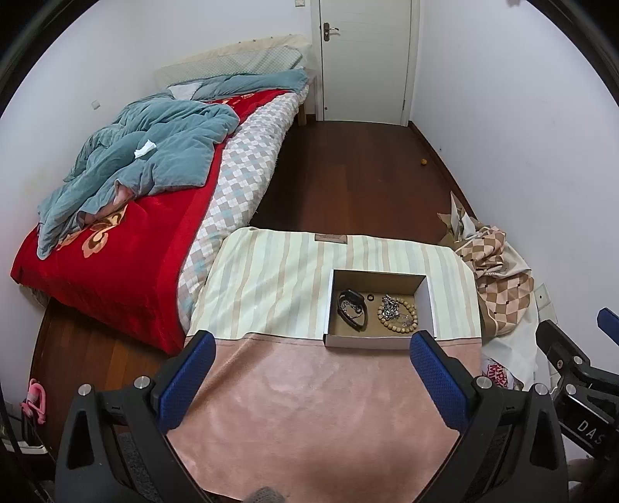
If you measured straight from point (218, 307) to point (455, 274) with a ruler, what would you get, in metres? about 0.510 m
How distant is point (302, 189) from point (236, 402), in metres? about 1.229 m
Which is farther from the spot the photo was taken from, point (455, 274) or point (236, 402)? point (455, 274)
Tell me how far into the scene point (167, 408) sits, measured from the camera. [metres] about 0.061 m
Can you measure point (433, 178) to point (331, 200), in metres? about 0.802 m
